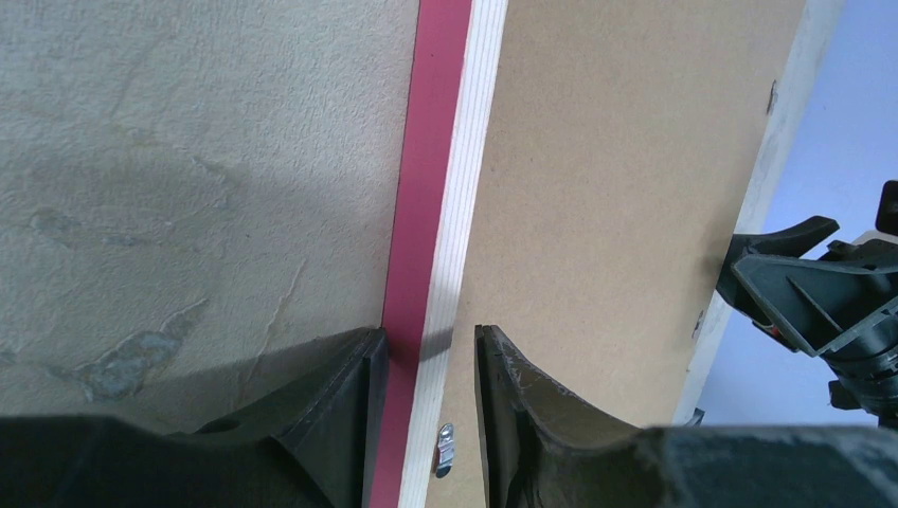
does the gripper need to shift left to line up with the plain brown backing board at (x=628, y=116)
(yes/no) No.
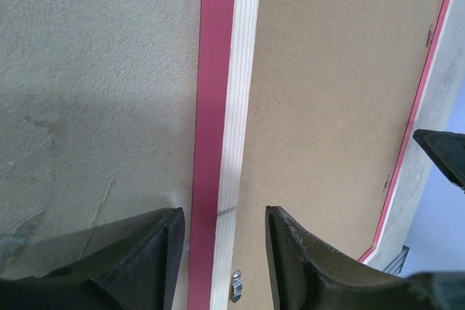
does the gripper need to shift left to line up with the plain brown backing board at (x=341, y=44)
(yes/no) No.
